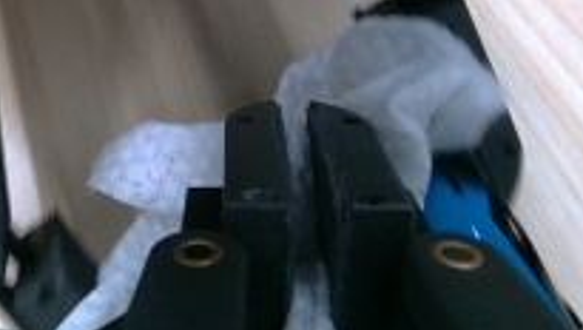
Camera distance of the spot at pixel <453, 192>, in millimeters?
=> 113 mm
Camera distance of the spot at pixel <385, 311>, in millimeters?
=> 69 mm
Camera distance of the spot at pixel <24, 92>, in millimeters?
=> 143 mm
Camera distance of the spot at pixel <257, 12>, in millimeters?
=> 153 mm
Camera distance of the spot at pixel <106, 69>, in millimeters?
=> 146 mm
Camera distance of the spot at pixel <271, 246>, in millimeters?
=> 67 mm
